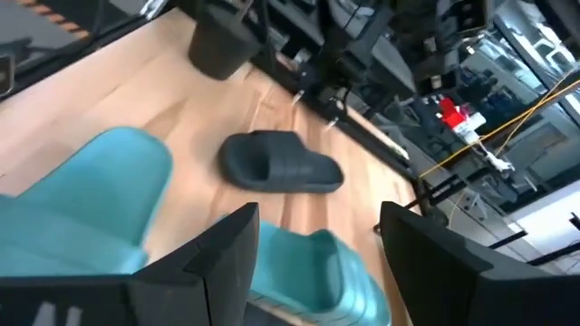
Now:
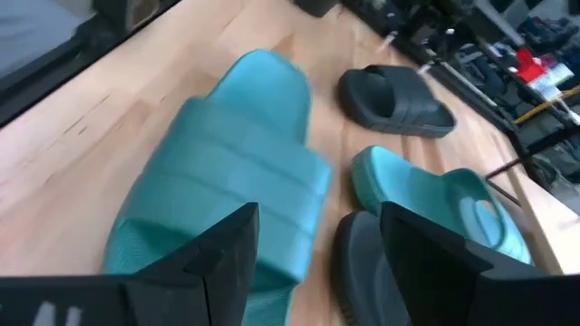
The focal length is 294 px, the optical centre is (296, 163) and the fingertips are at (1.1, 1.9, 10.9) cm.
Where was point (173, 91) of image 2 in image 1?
[16, 167]
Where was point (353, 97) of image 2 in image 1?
[230, 163]
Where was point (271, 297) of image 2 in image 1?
out of view
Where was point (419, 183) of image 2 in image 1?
[280, 246]
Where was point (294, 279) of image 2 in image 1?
out of view
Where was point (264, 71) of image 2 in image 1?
[122, 148]
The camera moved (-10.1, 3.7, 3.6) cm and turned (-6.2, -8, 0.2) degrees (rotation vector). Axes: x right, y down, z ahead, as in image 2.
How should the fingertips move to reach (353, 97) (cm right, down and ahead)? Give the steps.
In image 1: (230, 163)
Lens distortion: small
With the camera's turn undone = (230, 163) rotated by (6.2, 8, -0.2) degrees = (272, 132)
Parallax in x = 272 - 353 = -81 px
Pixels from centre = 272 - 296 = -24 px
Depth = (focal length * move right - pixels from centre * move ahead) / parallax = (294 * (-10.1) - (-24) * 3.6) / (-81) = (-2969.4 - (-86.4)) / (-81) = -2883 / (-81) = 35.6 cm
Right of the camera = (x - centre x) * depth / focal length = (353 - 296) * 35.6 / 294 = 6.9 cm
Down from the camera = (y - centre y) * depth / focal length = (97 - 163) * 35.6 / 294 = -8.0 cm
From the fingertips = (right, down, depth) - fingertips = (6.9, -8.0, 35.6) - (1.1, 1.9, 10.9) = (5.8, -9.9, 24.7) cm
Would the fingertips close on that exact spot? no
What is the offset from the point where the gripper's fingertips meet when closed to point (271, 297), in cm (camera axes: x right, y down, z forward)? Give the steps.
In image 1: out of view, so can't triangulate
Estimated depth ≈ 15.9 cm
Right of the camera = (x - centre x) * depth / focal length = (271 - 296) * 15.9 / 294 = -1.4 cm
Down from the camera = (y - centre y) * depth / focal length = (297 - 163) * 15.9 / 294 = 7.2 cm
From the fingertips = (right, down, depth) - fingertips = (-1.4, 7.2, 15.9) - (1.1, 1.9, 10.9) = (-2.5, 5.3, 5.0) cm
Would the fingertips close on that exact spot? no
